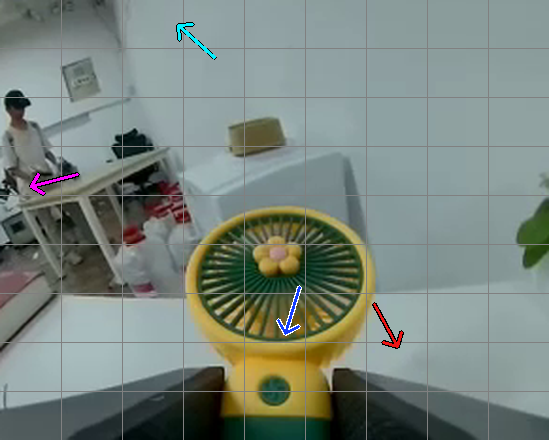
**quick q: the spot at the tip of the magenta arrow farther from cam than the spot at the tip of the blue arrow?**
yes

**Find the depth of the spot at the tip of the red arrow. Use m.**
0.24 metres

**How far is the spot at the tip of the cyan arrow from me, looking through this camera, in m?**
1.21 metres

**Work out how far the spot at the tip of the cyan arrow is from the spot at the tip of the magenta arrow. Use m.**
2.16 metres

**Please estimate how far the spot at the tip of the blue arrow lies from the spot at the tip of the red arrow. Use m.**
0.19 metres

